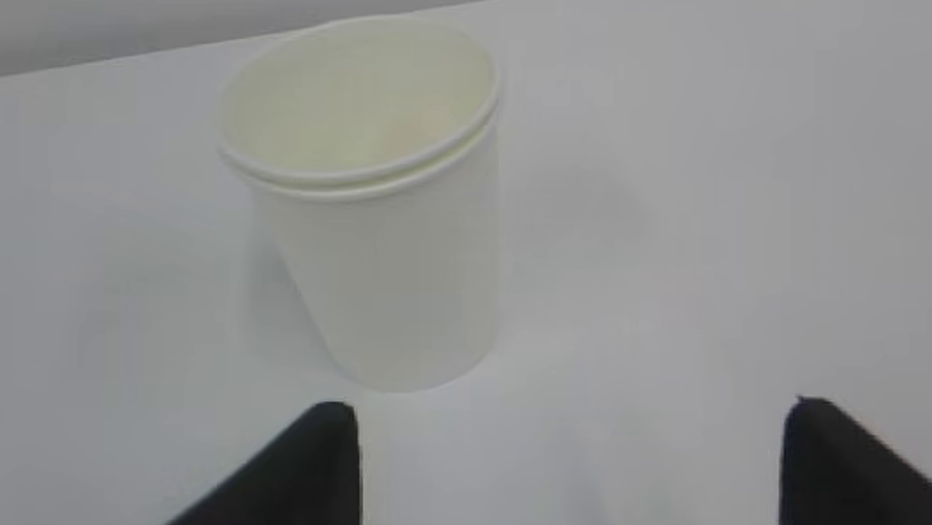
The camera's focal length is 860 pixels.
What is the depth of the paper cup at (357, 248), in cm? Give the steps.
Real span: about 10.1 cm
Edge pixels: (356, 379), (360, 20)
Span in pixels = sqrt((360 - 356)^2 + (379 - 20)^2) = 359 px
Distance from the camera = focal length * real span / span in pixels = 860 * 10.1 / 359 = 24.2 cm
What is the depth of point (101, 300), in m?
0.284
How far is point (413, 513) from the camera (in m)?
0.219
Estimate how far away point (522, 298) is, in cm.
27.6
